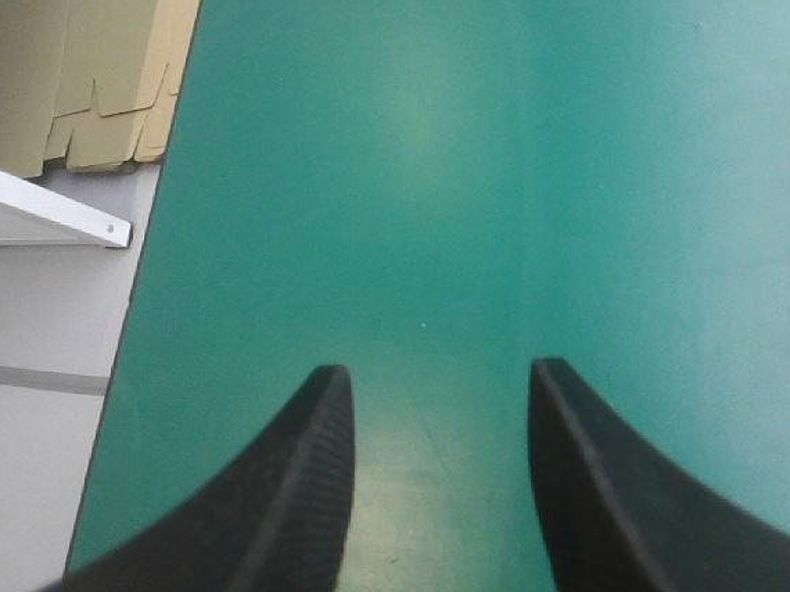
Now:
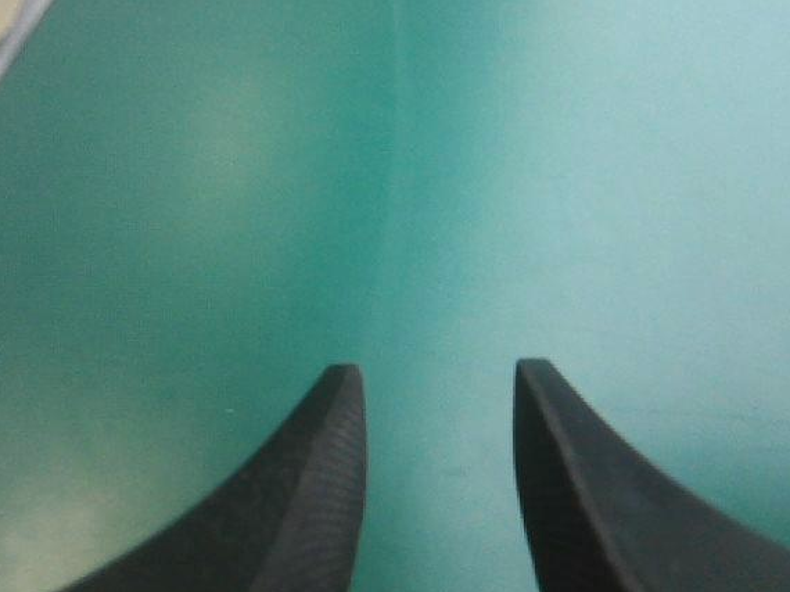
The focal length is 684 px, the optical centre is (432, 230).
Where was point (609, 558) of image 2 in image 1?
on the gripper
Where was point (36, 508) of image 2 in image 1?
hidden
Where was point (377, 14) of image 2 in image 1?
out of view
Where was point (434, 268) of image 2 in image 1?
[576, 152]
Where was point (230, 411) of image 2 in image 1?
[417, 320]
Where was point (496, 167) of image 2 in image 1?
[623, 32]
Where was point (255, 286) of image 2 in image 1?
[415, 209]
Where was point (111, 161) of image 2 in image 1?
[279, 134]
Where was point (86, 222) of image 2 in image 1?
[272, 189]
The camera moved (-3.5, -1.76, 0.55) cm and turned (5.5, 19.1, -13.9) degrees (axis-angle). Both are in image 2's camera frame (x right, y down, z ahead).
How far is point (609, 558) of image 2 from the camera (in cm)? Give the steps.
In image 1: it moves with the camera, so can't triangulate
Depth by eye ~ 6.4 cm
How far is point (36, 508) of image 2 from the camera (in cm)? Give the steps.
In image 1: hidden, so can't triangulate
Depth by eye ~ 24.0 cm
